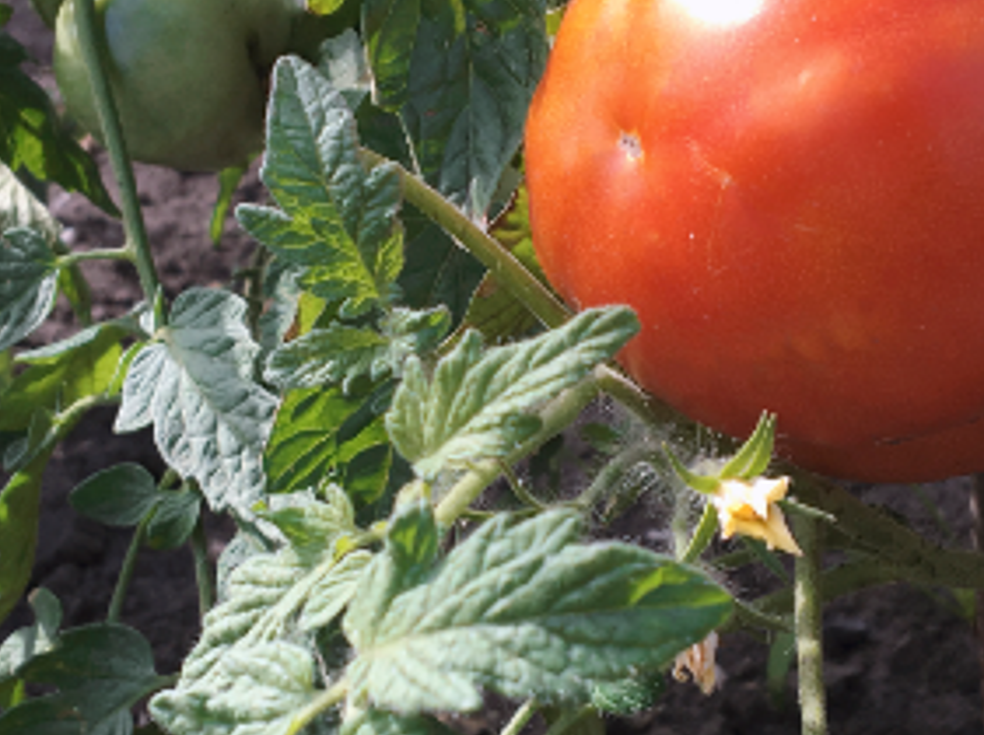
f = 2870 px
What width must the gripper clear to close on the serrated green leaf @ <527, 617>? around 2.4 centimeters
What is the depth value of the tomato stem @ <113, 131>? around 59.1 centimeters
